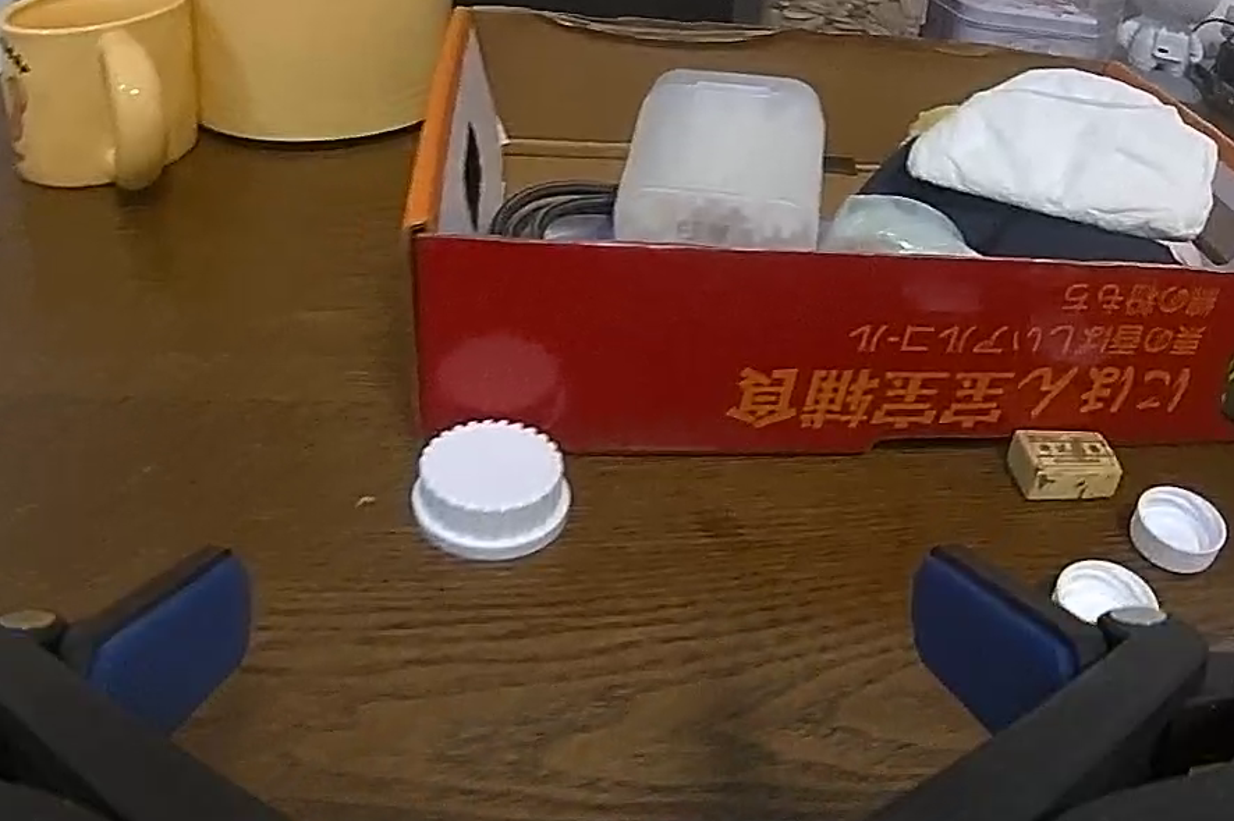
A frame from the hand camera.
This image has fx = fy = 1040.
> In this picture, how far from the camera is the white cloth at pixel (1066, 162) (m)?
0.341 metres
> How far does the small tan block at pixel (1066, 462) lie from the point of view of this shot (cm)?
28.5 centimetres
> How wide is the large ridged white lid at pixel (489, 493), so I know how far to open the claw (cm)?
4.1 centimetres
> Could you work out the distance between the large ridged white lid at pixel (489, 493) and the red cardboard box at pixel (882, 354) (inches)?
4.5 inches
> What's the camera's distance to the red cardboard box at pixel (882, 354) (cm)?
28.1 centimetres
